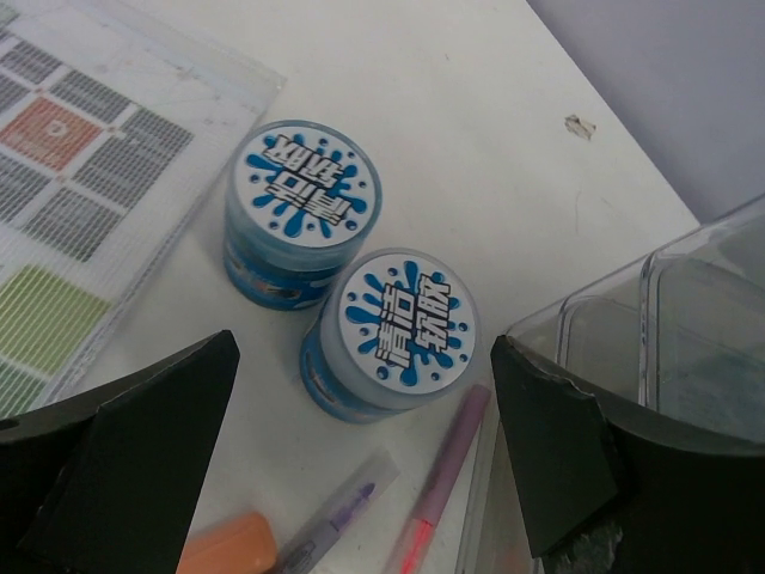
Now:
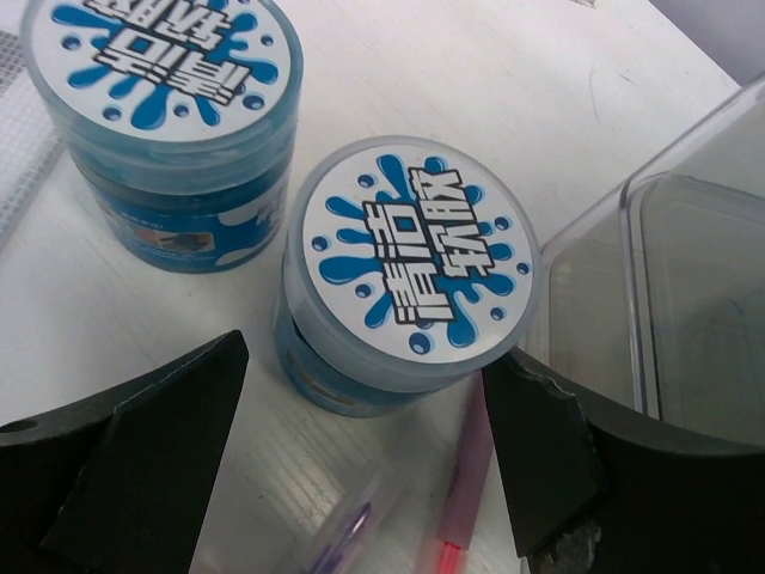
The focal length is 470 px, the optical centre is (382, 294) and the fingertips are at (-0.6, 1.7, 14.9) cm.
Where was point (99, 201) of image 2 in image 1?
[236, 260]
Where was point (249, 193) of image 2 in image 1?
[332, 272]
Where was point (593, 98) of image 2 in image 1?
[577, 216]
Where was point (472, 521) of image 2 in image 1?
[442, 509]
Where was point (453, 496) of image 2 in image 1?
[432, 490]
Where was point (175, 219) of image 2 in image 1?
[284, 281]
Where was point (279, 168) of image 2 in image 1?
[352, 258]
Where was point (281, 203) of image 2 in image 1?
[341, 273]
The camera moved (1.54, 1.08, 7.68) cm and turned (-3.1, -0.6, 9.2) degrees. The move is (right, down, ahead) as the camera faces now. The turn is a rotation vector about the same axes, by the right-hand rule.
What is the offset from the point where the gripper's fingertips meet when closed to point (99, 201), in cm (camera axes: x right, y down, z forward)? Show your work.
Match in image 1: (236, 260)
Lens distortion: small
With the camera's turn undone = (236, 260) rotated by (3.1, 0.6, -9.2) degrees = (235, 258)
Parallax in x = 235 − 99 = 136 px
Pixels from centre = 235 − 382 = -147 px
Depth = (focal length × move right − pixels from centre × move ahead) / parallax = (470 × 1.54 − (-147) × 7.68) / 136 = (723.8 − (-1128.96)) / 136 = 1852.76 / 136 = 13.6 cm
Right of the camera = (x − centre x) × depth / focal length = (99 − 382) × 13.6 / 470 = -8.2 cm
Down from the camera = (y − centre y) × depth / focal length = (201 − 294) × 13.6 / 470 = -2.7 cm
From the fingertips = (right, down, depth) − fingertips = (-8.2, -2.7, 13.6) − (-0.6, 1.7, 14.9) = (-7.6, -4.4, -1.3) cm
If I closed now, would that point be between the fingertips? no
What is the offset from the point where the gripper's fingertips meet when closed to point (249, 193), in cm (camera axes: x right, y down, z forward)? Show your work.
Match in image 1: (332, 272)
Lens distortion: small
With the camera's turn undone = (332, 272) rotated by (3.1, 0.6, -9.2) degrees = (332, 254)
Parallax in x = 332 − 249 = 83 px
Pixels from centre = 332 − 382 = -50 px
Depth = (focal length × move right − pixels from centre × move ahead) / parallax = (470 × 1.54 − (-50) × 7.68) / 83 = (723.8 − (-384)) / 83 = 1107.8 / 83 = 13.3 cm
Right of the camera = (x − centre x) × depth / focal length = (249 − 382) × 13.3 / 470 = -3.8 cm
Down from the camera = (y − centre y) × depth / focal length = (193 − 294) × 13.3 / 470 = -2.9 cm
From the fingertips = (right, down, depth) − fingertips = (-3.8, -2.9, 13.3) − (-0.6, 1.7, 14.9) = (-3.2, -4.6, -1.6) cm
If I closed now, would that point be between the fingertips? no
